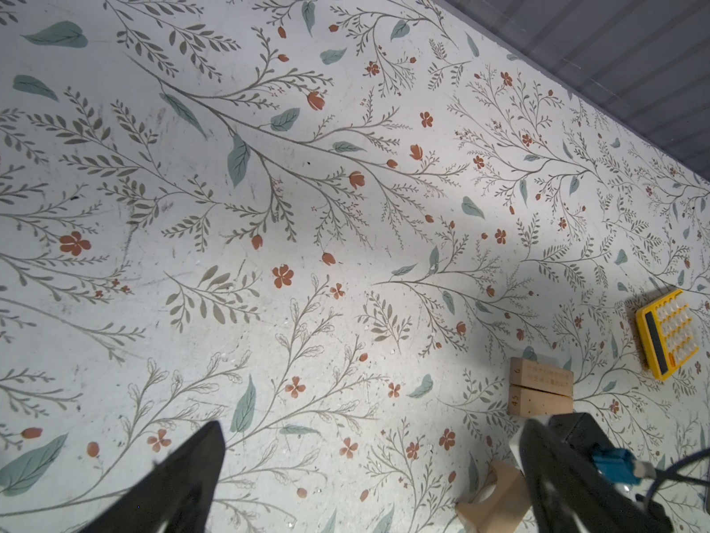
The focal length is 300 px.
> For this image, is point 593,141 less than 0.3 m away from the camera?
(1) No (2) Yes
1
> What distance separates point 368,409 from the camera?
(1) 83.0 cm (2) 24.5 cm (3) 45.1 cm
2
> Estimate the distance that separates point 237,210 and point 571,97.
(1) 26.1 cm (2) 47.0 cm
2
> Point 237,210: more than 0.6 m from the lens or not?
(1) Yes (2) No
2
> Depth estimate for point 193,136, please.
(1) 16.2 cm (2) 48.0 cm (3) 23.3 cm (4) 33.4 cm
3
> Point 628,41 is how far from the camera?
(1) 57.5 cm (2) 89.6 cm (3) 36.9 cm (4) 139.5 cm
3
